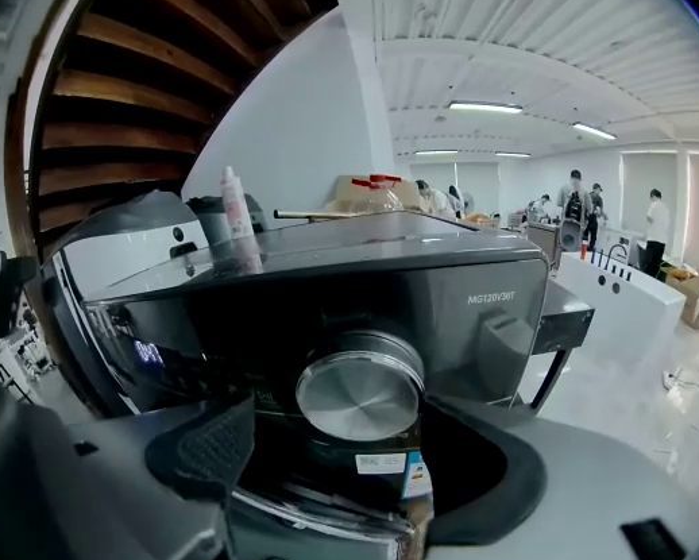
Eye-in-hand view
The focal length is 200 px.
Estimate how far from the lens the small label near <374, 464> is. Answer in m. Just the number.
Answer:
0.13
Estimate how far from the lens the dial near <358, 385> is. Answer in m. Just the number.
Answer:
0.08
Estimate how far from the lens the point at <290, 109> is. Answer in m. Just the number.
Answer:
1.23
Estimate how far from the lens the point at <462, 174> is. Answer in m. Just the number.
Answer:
5.35
